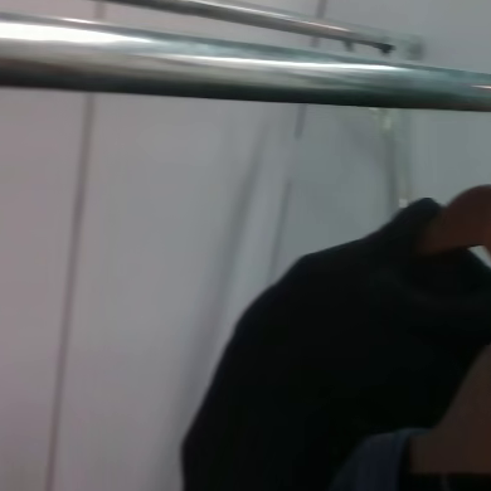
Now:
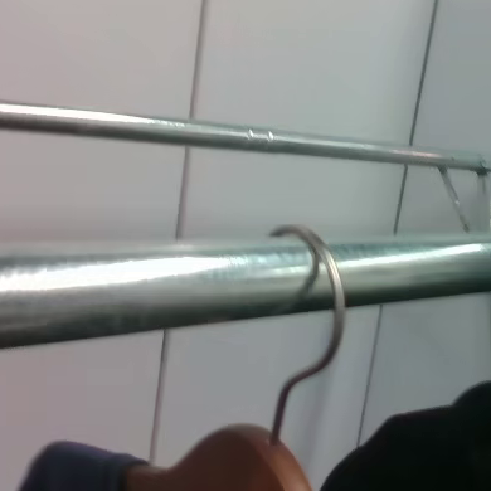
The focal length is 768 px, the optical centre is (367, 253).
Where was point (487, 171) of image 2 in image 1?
[391, 48]
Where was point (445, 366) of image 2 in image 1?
[347, 235]
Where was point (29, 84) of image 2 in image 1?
out of view
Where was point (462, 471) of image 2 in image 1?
[357, 288]
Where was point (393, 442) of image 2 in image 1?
[299, 273]
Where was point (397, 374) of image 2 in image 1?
[302, 244]
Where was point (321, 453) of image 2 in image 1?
[230, 316]
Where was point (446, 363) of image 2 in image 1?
[348, 232]
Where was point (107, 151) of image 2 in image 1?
[20, 5]
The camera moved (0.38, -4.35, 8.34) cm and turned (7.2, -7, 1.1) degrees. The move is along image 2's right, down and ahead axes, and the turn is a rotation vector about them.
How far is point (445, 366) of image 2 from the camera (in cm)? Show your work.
In image 1: (347, 235)
Lens distortion: small
Corrected for the turn = (347, 235) rotated by (-7.2, 7, -1.1) degrees = (442, 332)
Parallax in y = 332 - 366 = -34 px
Pixels from centre = 332 - 253 = 79 px
Depth = (focal length * move down - pixels from centre * move ahead) / parallax = (768 * (-4.35) - 79 * 8.34) / (-34) = (-3340.8 - 658.86) / (-34) = -3999.66 / (-34) = 117.6 cm
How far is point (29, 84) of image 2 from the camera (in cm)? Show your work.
In image 1: out of view, so can't triangulate
Depth: about 75.4 cm
